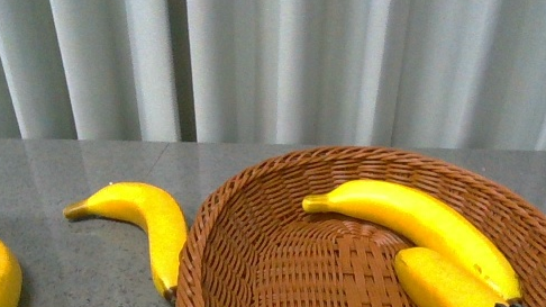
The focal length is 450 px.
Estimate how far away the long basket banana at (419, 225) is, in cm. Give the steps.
Real span ≈ 15.8 cm
Endpoints: (335, 188), (510, 265)
Span in the image = √((510 - 335)² + (265 - 188)²) = 191 px
Depth = focal length × real span / span in the image = 450 × 15.8 / 191 = 37.2 cm
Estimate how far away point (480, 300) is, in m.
0.27
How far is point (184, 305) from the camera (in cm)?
24.1
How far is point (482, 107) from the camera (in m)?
0.62
